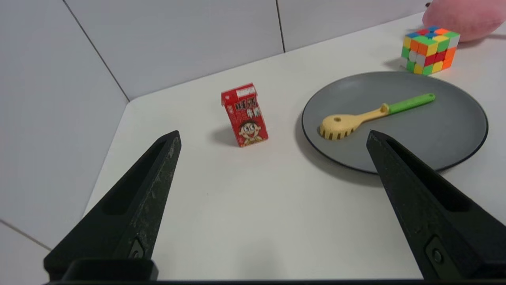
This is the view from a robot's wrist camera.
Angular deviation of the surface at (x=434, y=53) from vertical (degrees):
1°
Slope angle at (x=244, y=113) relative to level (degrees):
90°
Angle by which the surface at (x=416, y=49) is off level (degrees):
88°
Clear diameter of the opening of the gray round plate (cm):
21 centimeters
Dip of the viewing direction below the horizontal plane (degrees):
41°
